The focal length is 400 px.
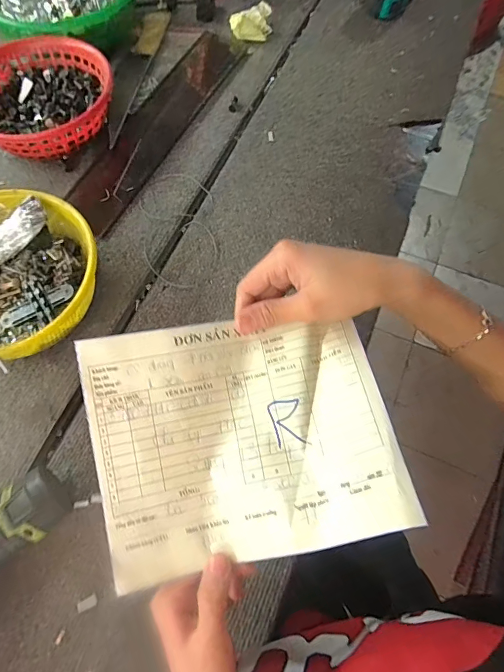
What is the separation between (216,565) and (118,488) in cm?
7.9

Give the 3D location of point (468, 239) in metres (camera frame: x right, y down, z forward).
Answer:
(0.898, -0.398, 1.721)

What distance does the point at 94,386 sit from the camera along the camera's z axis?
0.252 m

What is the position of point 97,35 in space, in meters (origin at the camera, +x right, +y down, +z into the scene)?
(-0.220, -0.423, 0.575)

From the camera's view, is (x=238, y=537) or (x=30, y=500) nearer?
(x=238, y=537)

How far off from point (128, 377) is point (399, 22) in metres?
0.742

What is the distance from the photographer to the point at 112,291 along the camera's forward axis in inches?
17.76

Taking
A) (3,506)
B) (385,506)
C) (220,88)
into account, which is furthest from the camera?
(220,88)

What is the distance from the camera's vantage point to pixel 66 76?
1.800 ft

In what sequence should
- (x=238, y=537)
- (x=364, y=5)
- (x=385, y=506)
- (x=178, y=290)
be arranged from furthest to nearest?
1. (x=364, y=5)
2. (x=178, y=290)
3. (x=238, y=537)
4. (x=385, y=506)

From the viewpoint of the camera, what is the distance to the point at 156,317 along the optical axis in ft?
1.470

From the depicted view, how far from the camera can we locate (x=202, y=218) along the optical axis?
0.510 m

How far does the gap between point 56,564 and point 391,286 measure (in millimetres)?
361

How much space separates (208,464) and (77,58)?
1.917 feet

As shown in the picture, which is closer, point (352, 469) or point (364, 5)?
point (352, 469)

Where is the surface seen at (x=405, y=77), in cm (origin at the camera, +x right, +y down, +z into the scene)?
(22.5, -37.9, 61.9)

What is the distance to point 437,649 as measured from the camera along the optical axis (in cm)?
23.0

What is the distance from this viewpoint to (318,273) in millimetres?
267

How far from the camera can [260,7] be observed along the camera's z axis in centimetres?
62.9

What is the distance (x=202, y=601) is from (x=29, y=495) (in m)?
0.184

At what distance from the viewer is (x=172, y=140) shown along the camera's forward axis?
21.99 inches

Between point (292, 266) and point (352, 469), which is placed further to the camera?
point (292, 266)

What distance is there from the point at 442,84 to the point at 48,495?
732 millimetres
